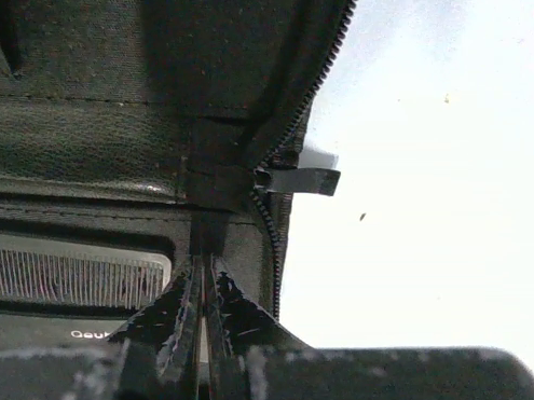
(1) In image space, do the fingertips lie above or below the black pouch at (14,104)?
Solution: The fingertips appear below the black pouch at (14,104) in the picture.
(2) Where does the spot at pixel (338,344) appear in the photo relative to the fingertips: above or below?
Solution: In the photo, the spot at pixel (338,344) is below the fingertips.
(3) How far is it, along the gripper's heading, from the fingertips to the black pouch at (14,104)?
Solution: Close to 24 millimeters.
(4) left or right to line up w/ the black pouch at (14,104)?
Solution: Left, no doubt.
